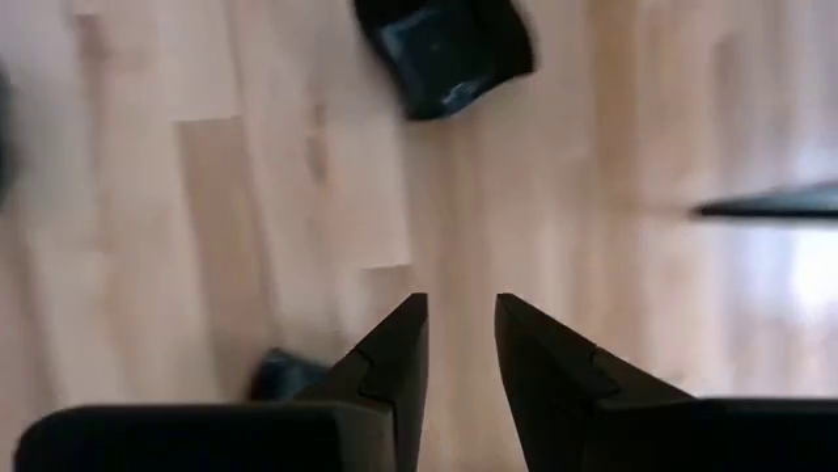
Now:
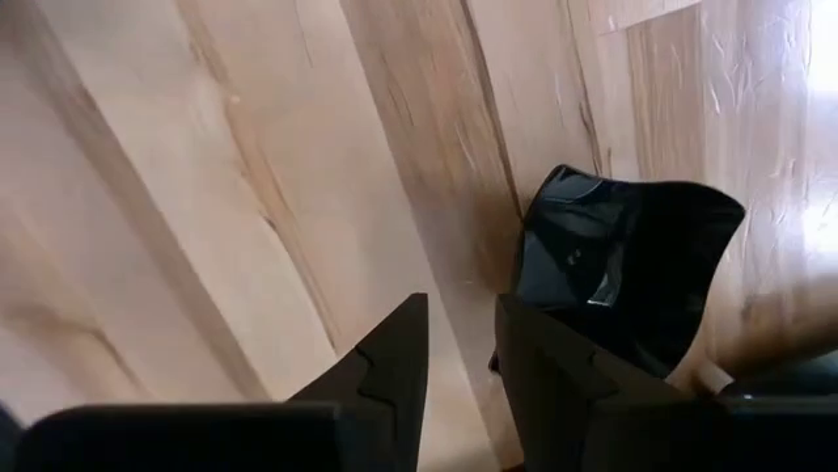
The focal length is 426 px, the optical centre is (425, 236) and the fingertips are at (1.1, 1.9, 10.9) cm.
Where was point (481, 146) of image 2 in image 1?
[265, 317]
